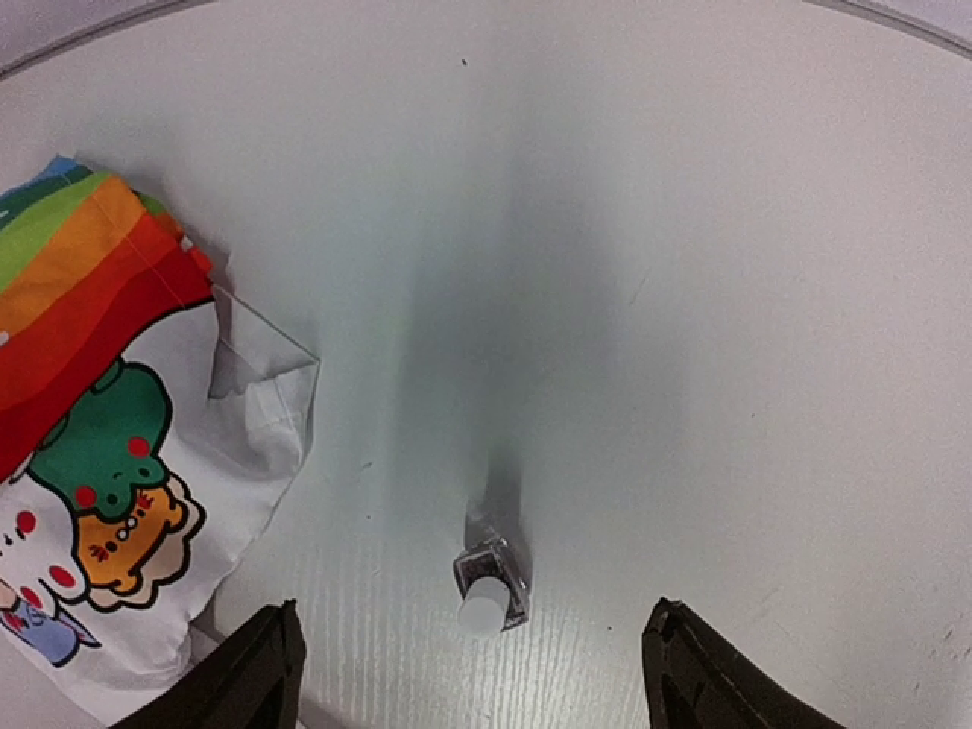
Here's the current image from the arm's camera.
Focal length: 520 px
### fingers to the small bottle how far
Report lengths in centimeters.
9.7

